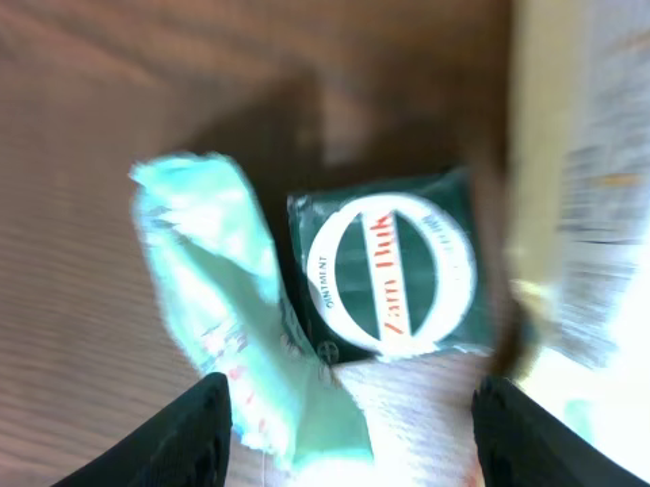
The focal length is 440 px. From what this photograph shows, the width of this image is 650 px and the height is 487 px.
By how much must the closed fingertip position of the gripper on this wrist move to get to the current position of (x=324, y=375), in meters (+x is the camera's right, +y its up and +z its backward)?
(-0.004, -0.009, -0.047)

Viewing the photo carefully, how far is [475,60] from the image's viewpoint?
0.510 feet

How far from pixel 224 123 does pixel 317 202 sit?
0.180 feet

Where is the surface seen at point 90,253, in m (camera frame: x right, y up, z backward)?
(-0.099, -0.004, -0.191)

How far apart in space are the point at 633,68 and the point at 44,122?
204 millimetres

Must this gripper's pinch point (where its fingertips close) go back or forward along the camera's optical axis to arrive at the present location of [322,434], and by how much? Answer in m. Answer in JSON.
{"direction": "forward", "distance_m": 0.035}

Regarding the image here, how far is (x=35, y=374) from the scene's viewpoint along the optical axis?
205mm

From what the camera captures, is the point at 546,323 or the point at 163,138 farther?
the point at 163,138

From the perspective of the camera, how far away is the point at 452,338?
0.490 ft

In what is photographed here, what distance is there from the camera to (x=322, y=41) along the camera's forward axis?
6.38 inches

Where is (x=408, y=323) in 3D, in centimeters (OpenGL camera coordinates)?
(2.9, -2.8, -15.1)

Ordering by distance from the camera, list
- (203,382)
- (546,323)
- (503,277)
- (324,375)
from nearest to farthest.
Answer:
(203,382) → (546,323) → (324,375) → (503,277)

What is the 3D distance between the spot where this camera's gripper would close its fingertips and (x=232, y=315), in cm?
4.5

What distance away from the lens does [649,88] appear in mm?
95

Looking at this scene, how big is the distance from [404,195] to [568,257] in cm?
5.3

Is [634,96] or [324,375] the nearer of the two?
[634,96]

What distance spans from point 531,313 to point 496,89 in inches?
3.31

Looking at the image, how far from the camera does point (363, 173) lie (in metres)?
0.168

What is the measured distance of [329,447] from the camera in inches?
5.08

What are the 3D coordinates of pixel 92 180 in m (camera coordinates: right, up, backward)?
(-0.095, 0.026, -0.185)

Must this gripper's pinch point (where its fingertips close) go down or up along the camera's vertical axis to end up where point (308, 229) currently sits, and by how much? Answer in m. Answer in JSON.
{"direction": "up", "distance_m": 0.039}

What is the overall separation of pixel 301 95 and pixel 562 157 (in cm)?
9.7

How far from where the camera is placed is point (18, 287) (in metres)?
0.198

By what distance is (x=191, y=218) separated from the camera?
12.3cm

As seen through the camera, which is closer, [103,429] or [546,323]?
[546,323]

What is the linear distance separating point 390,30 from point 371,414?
152 mm

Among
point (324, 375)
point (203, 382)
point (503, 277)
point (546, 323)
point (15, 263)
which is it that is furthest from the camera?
point (15, 263)
